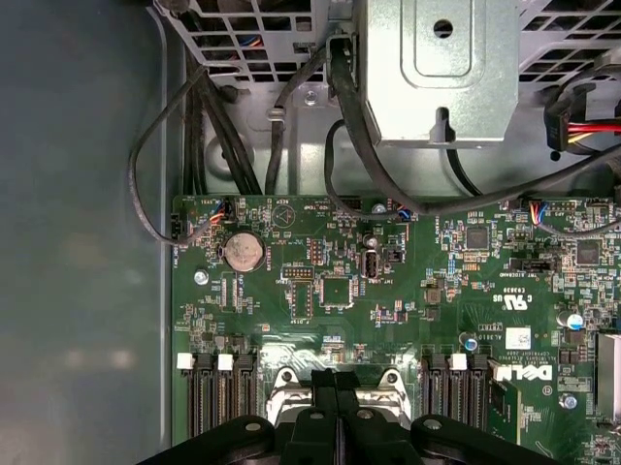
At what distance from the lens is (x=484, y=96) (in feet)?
0.395

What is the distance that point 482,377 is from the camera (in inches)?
7.44

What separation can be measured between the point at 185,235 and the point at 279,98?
0.091 m

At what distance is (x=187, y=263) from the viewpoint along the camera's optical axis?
0.677ft

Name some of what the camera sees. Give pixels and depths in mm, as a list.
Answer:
- green board [408,292]: 203 mm
- cpu cover [290,387]: 201 mm

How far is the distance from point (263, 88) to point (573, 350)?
0.722 ft

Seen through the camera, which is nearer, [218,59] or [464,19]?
[464,19]

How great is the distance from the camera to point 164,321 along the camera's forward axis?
0.661ft

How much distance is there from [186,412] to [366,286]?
0.387ft

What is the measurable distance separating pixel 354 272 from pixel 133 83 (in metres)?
0.138

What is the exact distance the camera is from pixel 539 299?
0.201 m

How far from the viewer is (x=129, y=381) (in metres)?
0.168

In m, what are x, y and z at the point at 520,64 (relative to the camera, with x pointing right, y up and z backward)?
(0.101, 0.084, -0.183)

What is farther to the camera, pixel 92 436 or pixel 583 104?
pixel 583 104

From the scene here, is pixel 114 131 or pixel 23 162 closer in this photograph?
pixel 23 162

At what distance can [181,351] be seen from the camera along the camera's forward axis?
206 mm

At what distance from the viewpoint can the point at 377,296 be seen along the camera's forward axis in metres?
0.203

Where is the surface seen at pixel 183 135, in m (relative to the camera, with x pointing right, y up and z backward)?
(-0.073, 0.059, -0.220)
